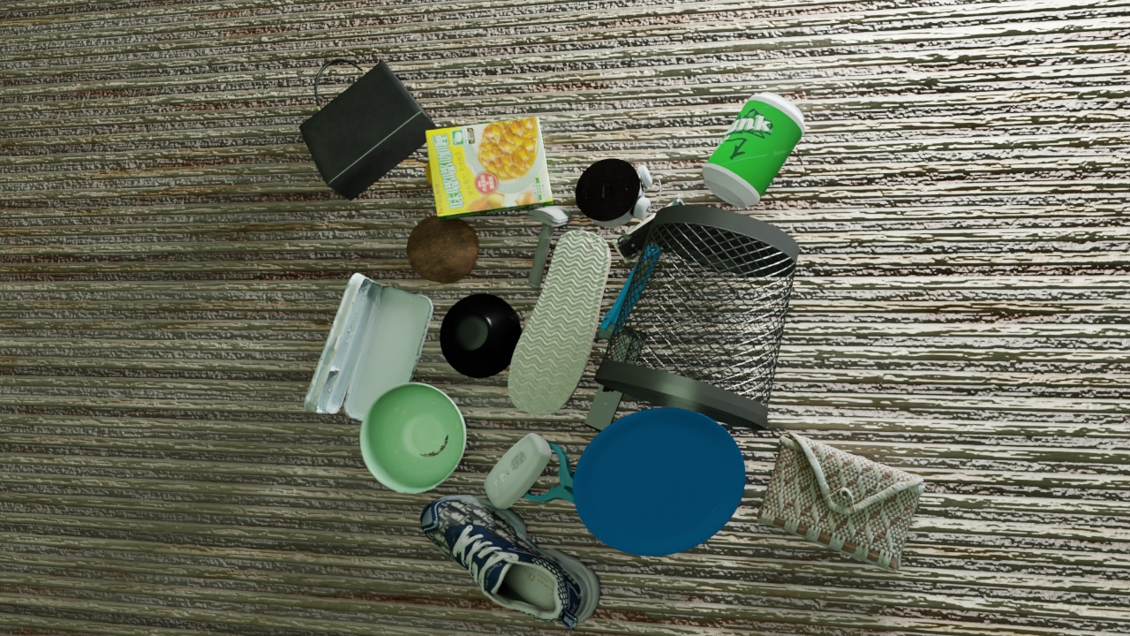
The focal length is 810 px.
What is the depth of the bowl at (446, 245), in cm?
119.6
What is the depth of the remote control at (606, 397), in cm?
112.7
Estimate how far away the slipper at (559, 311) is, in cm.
113.4
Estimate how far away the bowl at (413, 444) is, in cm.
113.9
